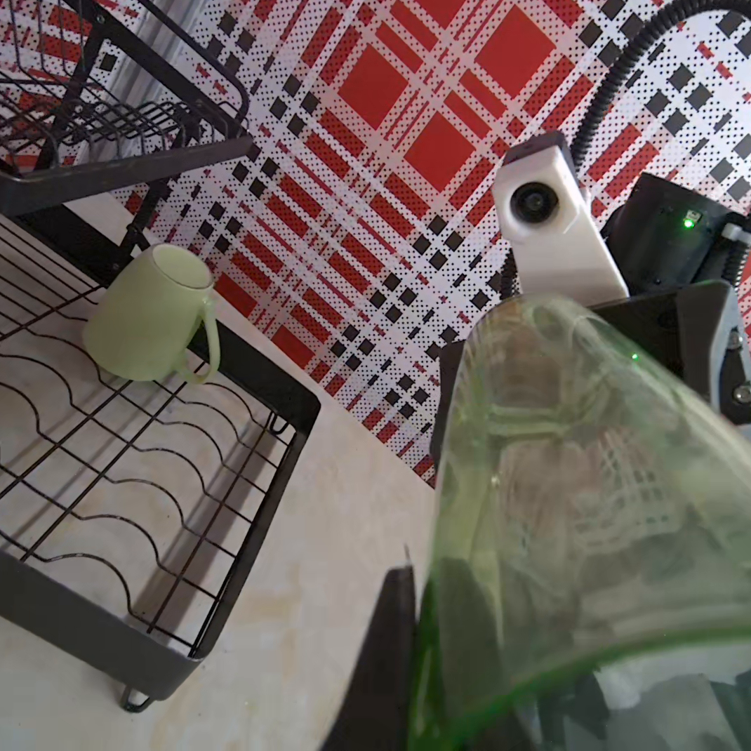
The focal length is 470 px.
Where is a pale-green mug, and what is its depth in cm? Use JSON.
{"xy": [158, 302], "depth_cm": 41.3}
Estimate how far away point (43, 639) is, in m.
0.298
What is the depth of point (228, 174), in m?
0.684
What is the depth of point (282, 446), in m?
0.533
